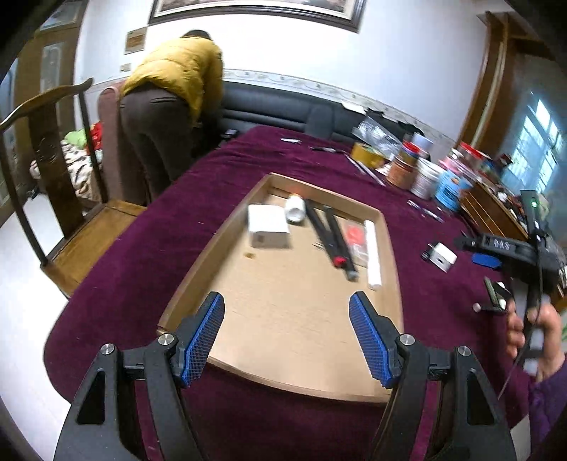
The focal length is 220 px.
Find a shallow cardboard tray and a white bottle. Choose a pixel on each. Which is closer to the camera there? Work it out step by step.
Shallow cardboard tray: pixel (209, 248), depth: about 20.7 cm
White bottle: pixel (295, 209), depth: about 30.5 cm
Comparison: 20.7 < 30.5
Answer: shallow cardboard tray
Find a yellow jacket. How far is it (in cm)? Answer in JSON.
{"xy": [177, 81], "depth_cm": 56.9}
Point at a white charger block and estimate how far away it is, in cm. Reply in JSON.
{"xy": [268, 226], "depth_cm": 26.2}
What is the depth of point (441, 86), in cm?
111.2
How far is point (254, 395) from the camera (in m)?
0.143
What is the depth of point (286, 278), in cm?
24.2
